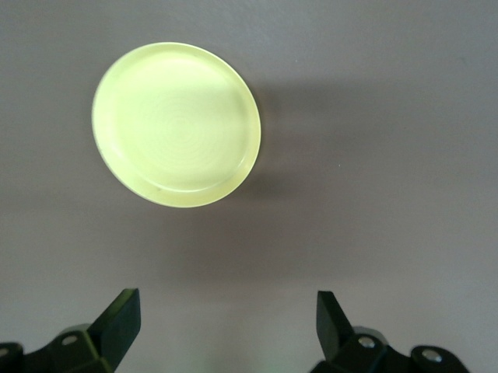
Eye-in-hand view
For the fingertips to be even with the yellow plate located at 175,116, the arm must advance 20 cm.
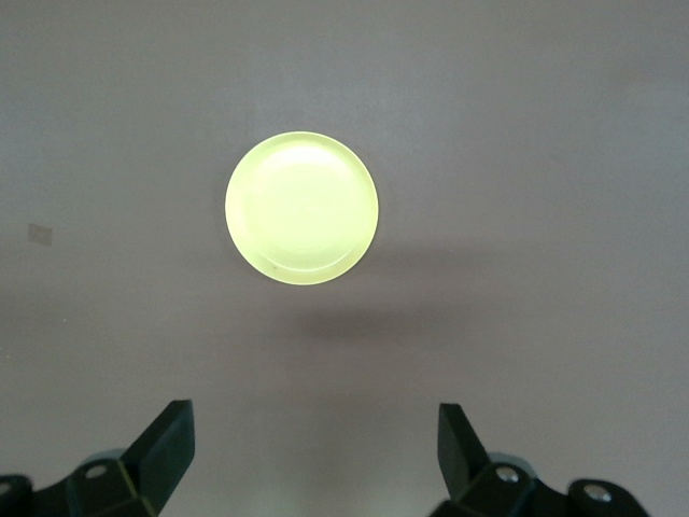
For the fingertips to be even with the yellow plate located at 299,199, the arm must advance 37 cm.
